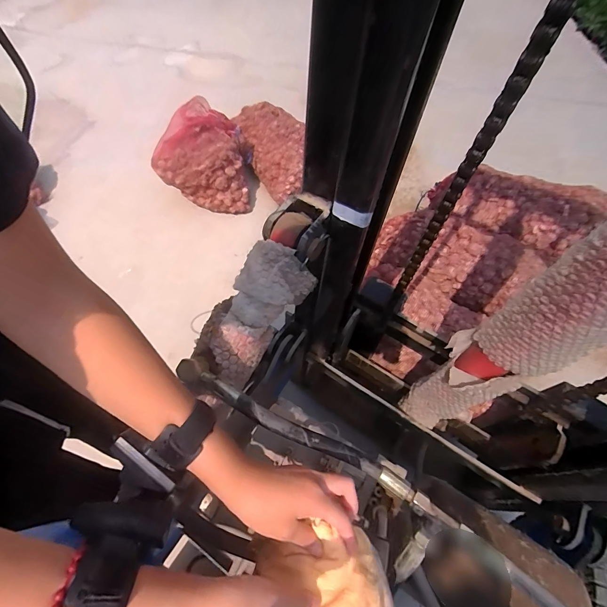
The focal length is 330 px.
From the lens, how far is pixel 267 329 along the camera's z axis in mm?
444

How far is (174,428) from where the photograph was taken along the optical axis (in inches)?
10.75

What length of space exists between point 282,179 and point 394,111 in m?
1.346

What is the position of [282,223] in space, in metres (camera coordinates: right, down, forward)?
(-0.027, -0.101, 0.419)

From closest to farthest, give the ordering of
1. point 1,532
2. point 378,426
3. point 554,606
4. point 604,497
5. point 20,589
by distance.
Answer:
point 20,589 → point 1,532 → point 554,606 → point 604,497 → point 378,426

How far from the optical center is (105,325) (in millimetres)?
250

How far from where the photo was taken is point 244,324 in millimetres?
425

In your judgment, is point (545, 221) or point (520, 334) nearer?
point (520, 334)

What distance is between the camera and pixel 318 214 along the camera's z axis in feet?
1.410

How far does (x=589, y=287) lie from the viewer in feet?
1.049

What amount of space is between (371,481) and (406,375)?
0.488 metres

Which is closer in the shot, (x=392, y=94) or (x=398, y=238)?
(x=392, y=94)

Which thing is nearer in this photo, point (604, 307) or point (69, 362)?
point (69, 362)

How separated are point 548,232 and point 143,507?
1475 millimetres

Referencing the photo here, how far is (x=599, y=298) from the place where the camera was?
31.6 centimetres

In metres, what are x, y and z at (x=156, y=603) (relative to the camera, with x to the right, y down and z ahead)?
(-0.095, 0.194, 0.215)

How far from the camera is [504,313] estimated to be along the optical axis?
42.9cm

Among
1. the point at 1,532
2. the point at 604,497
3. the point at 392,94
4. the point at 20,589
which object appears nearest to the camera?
the point at 20,589

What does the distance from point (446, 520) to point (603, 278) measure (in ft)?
0.977

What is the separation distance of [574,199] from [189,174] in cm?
152.3

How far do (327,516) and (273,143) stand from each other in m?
1.673

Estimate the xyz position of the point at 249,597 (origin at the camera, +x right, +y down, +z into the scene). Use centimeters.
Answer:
(-3.9, 21.0, 23.8)

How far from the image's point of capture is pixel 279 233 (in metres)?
0.415
